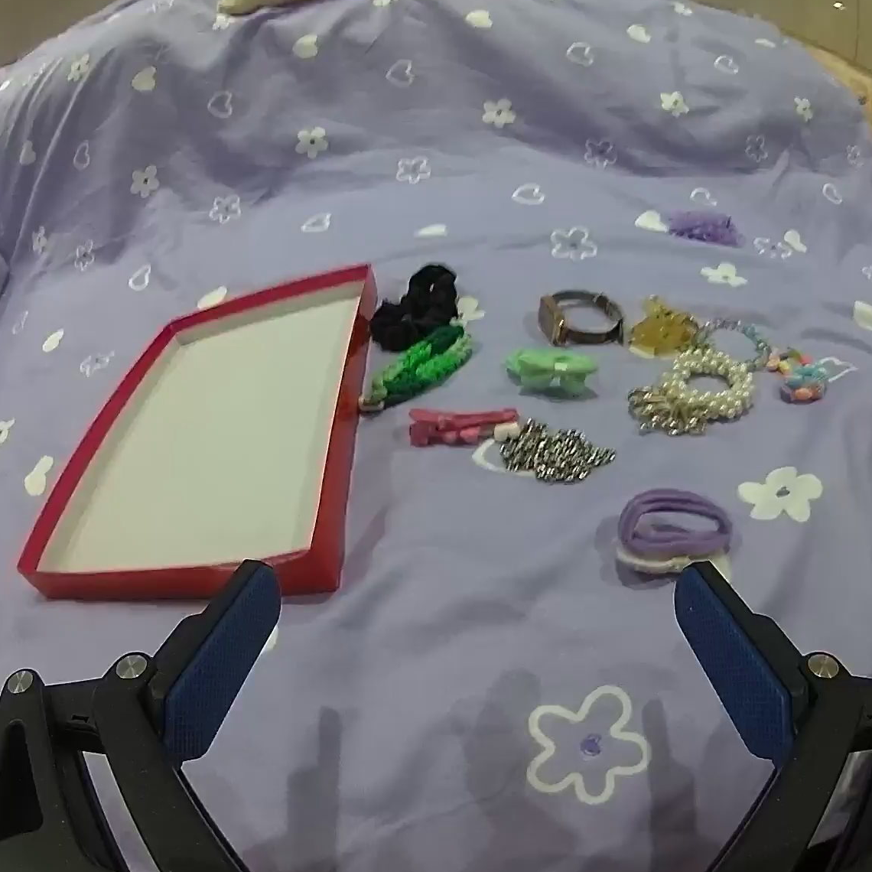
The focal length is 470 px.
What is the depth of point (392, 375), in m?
0.286
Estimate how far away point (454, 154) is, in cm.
53.6
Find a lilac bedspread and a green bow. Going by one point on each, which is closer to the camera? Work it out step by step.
Lilac bedspread: pixel (489, 730), depth: about 13.6 cm
Green bow: pixel (561, 371), depth: about 26.7 cm
Comparison: 13.6 < 26.7
Answer: lilac bedspread
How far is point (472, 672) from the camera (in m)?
0.151
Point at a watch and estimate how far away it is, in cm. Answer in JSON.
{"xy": [552, 319], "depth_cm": 31.2}
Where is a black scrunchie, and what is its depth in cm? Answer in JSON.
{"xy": [429, 305], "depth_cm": 34.0}
